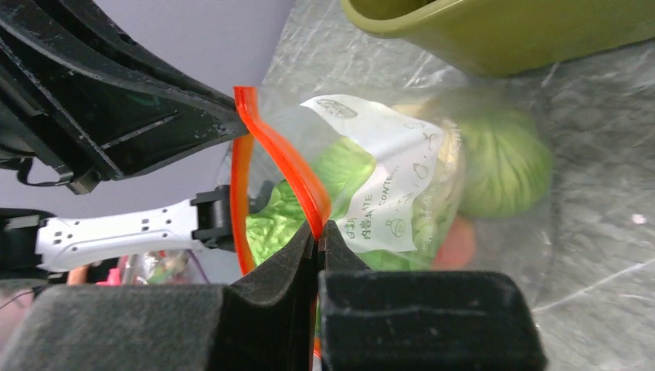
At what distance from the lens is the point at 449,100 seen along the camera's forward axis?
0.367 meters

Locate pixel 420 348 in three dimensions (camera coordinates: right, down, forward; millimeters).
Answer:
(8, 15, 30)

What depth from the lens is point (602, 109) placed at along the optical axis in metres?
0.269

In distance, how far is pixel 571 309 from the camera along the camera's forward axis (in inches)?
10.55

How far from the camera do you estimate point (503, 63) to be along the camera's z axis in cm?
28.3

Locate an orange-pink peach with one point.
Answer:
[459,243]

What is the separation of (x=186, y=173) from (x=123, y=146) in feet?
1.916

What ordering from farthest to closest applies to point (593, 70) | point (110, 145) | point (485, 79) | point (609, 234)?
point (485, 79)
point (593, 70)
point (609, 234)
point (110, 145)

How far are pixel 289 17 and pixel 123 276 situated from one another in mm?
1140

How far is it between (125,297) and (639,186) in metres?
0.329

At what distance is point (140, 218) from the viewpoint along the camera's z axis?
1.459ft

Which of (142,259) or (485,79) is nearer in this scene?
(485,79)

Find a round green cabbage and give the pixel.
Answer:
(502, 166)

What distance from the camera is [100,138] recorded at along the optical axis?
181 mm

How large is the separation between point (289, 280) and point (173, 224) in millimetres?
415

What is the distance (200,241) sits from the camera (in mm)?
444

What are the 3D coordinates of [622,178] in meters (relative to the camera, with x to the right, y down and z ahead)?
(0.222, -0.004, 0.255)

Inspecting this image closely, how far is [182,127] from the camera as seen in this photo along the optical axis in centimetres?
19.0

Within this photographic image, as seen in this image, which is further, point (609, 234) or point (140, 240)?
point (140, 240)
